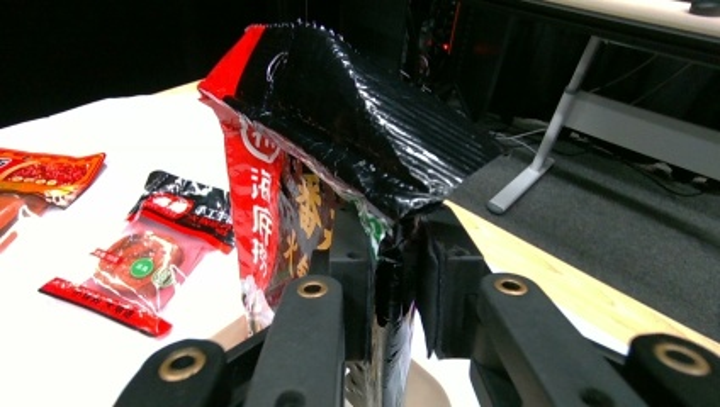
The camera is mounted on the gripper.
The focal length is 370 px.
1. Tell me the distance from the viewpoint to pixel (442, 43). A rough figure will do. Reply in plain English.
Pixel (442, 43) is at a depth of 1.9 m.
2. So how far away from us is pixel (663, 262) in this picture? A rough figure will do. Reply in plain English.
Pixel (663, 262) appears at a camera distance of 1.3 m.
3. How much more remote from the camera is pixel (608, 99) than pixel (308, 302)? A rough figure will do. Reply in plain English.
The extra depth of pixel (608, 99) over pixel (308, 302) is 1.3 m.
4. Given pixel (457, 21) and pixel (513, 226), return the one closer to the camera. Reply in plain English.
Pixel (457, 21) and pixel (513, 226) differ in depth, and the closer of them is pixel (513, 226).
5. How far into the scene is pixel (530, 277), counting from the camera? A rough figure will do. Reply in plain English.
The picture puts pixel (530, 277) at a depth of 0.4 m.
6. Please estimate how far pixel (663, 262) lies from pixel (308, 302). A rough figure will do. Reply in plain English.
The estimated distance from pixel (308, 302) to pixel (663, 262) is 1.7 m.
